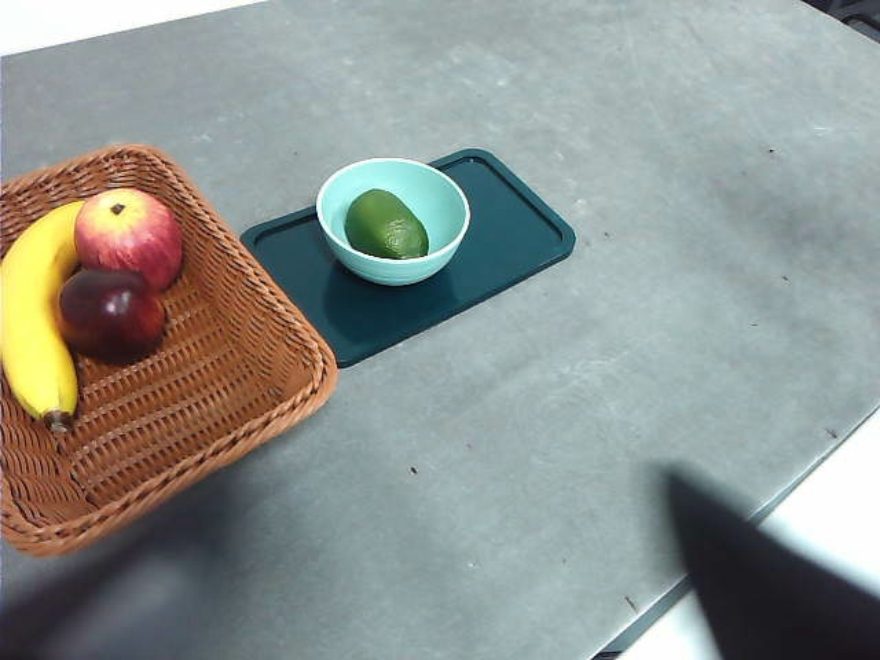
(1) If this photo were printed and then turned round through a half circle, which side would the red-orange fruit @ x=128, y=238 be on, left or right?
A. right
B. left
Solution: A. right
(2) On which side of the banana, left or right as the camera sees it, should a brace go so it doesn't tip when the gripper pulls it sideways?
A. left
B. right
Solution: B. right
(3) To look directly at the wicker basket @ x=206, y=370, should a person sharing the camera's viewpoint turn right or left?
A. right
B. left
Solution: B. left
